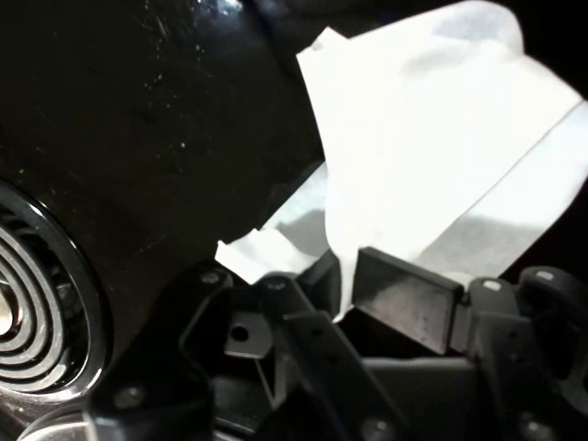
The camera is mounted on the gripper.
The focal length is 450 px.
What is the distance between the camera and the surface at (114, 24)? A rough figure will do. Roughly 20 centimeters.
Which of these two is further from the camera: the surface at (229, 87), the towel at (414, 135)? The surface at (229, 87) lies farther out.
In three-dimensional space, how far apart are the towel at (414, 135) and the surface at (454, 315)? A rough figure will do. Somewhere around 7 centimeters.
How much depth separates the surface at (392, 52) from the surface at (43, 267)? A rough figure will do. Looks like 10 centimeters.
